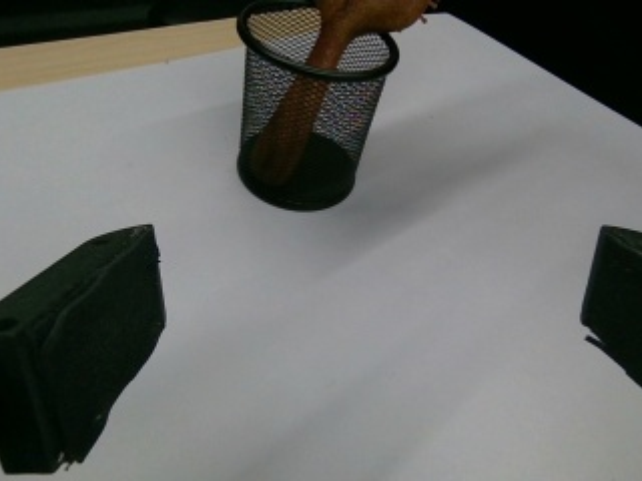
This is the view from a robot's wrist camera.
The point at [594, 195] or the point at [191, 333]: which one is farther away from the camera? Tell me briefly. The more distant is the point at [594, 195].
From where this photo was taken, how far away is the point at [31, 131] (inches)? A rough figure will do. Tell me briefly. Somewhere near 11 inches.
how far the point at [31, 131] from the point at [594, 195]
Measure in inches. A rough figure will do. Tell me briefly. My estimate is 17 inches.
